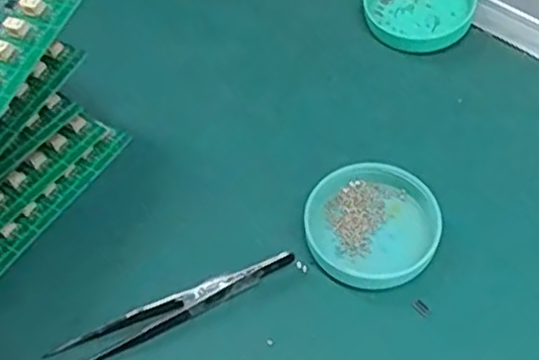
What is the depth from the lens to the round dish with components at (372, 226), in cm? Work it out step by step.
Opposite edges: (303, 226), (442, 226)
Actual size across the view: about 6.8 cm
Size in the image = 442 - 303 = 139 px
Focal length: about 700 px
Depth = focal length * actual size / size in the image = 700 * 6.8 / 139 = 34.2 cm
